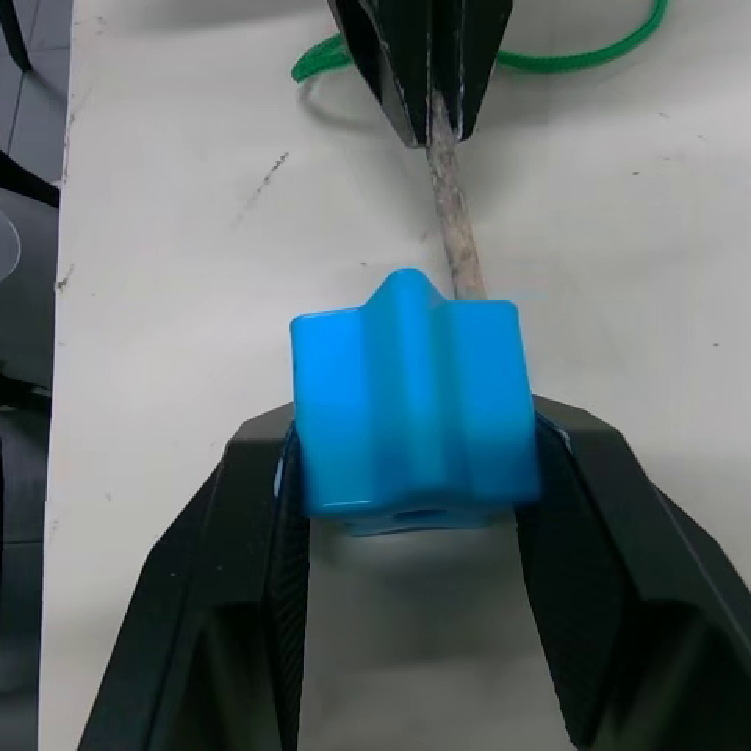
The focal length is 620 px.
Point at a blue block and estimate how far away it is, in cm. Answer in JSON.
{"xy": [415, 415], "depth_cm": 7.1}
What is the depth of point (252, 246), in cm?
11.8
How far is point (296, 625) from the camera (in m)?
0.074
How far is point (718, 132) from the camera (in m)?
0.117
